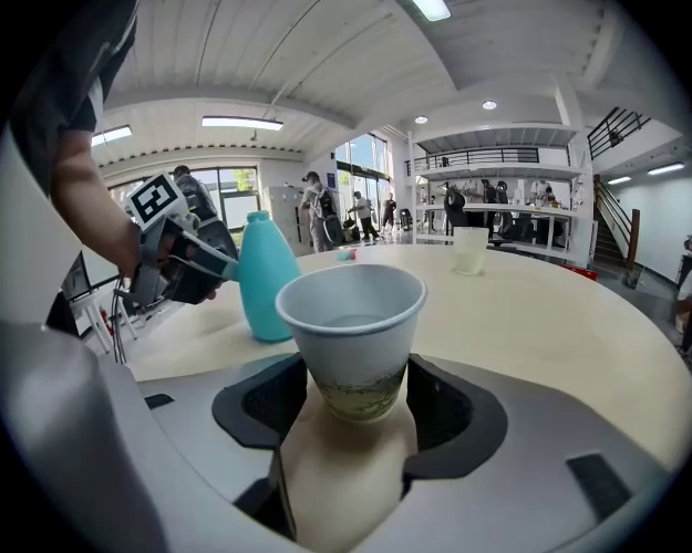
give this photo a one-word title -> teamwork
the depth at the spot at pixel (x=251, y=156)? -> ~3.10 m
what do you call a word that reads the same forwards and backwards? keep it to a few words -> a palindrome
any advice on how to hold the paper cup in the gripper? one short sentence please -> grip it gently and keep it upright so it doesn't get crushed or spill.
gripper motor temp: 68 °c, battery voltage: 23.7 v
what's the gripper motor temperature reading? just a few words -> 68 °c
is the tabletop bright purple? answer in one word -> no
